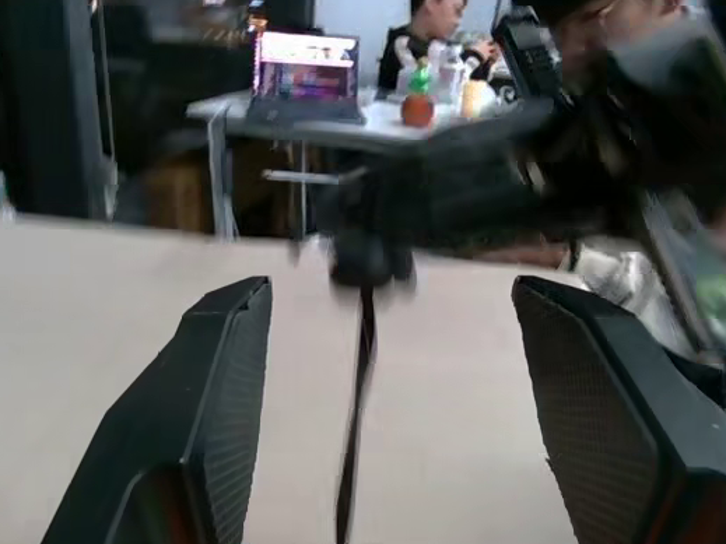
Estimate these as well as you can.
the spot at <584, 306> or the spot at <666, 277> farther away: the spot at <666, 277>
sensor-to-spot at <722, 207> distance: 13.1 cm
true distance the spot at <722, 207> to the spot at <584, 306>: 7.3 cm
